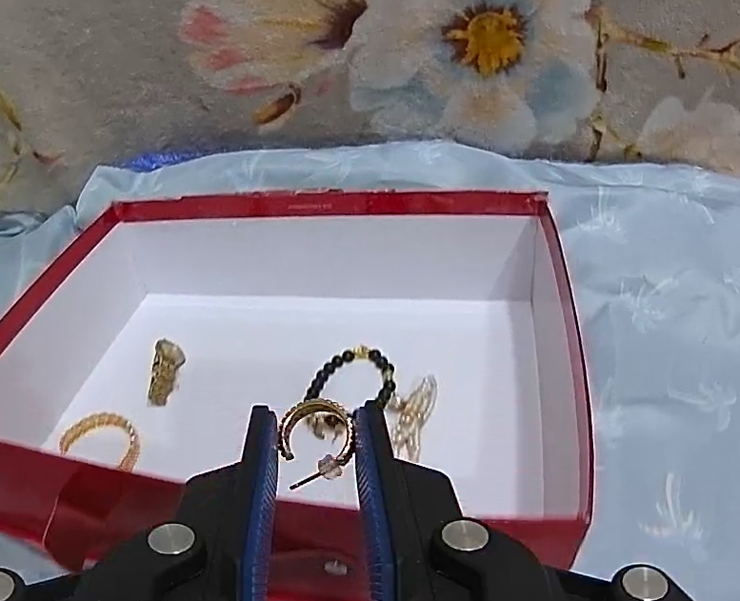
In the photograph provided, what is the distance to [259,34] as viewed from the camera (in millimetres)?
453

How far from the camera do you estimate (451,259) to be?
0.41m

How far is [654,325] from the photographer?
0.38 m

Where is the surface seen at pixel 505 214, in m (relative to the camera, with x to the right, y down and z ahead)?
(0.091, -0.057, 0.386)

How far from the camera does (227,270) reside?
44.9cm

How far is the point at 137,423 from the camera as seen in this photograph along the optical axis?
0.36 metres

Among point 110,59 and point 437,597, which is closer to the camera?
point 437,597

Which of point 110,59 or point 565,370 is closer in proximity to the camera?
point 565,370

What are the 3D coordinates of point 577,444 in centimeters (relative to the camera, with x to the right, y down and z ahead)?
(8.8, 6.1, 23.4)

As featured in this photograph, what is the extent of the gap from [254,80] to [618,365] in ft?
1.23

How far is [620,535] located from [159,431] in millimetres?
278

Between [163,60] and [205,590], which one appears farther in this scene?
[163,60]

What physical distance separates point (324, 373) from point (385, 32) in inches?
10.93

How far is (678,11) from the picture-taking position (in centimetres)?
39.5

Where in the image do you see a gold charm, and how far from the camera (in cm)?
[167, 369], 38.8 cm

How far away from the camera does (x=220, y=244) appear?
43.6 centimetres

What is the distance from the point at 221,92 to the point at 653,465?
45.6cm

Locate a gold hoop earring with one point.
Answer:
(309,430)

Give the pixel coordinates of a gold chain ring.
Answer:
(100, 438)

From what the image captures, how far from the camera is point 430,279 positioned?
0.43m
